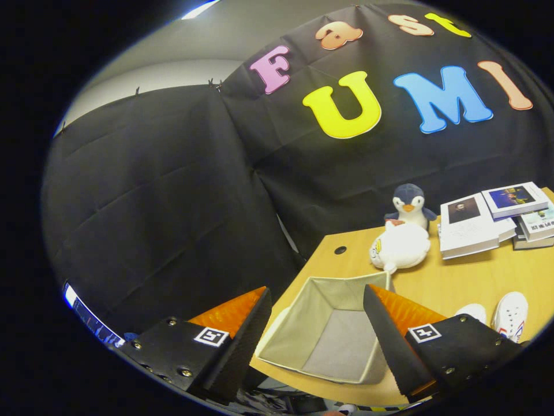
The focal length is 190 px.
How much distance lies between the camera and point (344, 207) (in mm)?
893

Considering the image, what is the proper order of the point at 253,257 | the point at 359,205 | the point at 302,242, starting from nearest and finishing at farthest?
the point at 359,205, the point at 253,257, the point at 302,242

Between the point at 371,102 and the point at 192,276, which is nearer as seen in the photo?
the point at 371,102

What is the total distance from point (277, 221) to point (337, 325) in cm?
81.8

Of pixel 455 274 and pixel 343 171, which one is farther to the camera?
pixel 343 171

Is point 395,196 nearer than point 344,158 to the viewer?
Yes

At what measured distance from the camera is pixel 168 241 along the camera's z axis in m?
0.703

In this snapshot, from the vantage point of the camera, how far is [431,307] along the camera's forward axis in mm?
260

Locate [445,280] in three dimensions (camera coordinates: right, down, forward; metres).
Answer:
(0.406, 0.209, 0.294)

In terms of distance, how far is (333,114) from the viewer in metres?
0.709

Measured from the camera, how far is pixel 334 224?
0.967m

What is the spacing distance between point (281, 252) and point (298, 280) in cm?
44.4

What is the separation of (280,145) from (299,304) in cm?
85.4

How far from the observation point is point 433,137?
1.616 ft

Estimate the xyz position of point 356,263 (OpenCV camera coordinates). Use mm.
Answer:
(271, 223, 588)

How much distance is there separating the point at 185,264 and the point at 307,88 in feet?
3.463

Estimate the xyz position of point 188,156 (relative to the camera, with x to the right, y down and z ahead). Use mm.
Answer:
(-443, -282, 827)

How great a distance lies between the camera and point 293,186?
3.361 ft

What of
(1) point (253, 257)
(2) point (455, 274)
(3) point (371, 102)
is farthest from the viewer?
(1) point (253, 257)

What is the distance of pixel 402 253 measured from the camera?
1.333ft

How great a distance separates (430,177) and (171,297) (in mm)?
1235

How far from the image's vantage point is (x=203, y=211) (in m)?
0.849

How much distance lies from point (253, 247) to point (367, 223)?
1.995 feet
